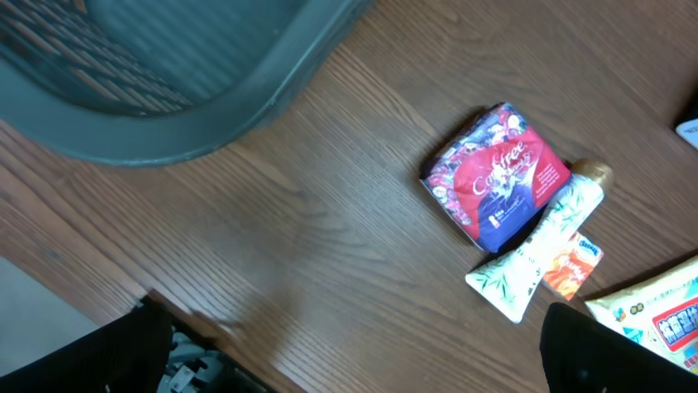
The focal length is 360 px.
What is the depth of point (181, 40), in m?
0.392
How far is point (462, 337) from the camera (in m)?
0.445
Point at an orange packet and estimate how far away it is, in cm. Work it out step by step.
Pixel: (580, 255)
Endpoints: (553, 291), (589, 243)
Size in pixels = √((589 − 553)² + (291 − 243)²) = 60 px
Real size ≈ 7.3 cm
Distance = focal length × real size / size in pixels = 360 × 7.3 / 60 = 43.8 cm
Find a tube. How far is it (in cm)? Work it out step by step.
Pixel: (505, 280)
Endpoints: (489, 302), (606, 165)
Size in pixels = √((606 − 489)² + (302 − 165)²) = 180 px
Real size ≈ 21.9 cm
Distance = focal length × real size / size in pixels = 360 × 21.9 / 180 = 43.8 cm
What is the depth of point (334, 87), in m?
0.413
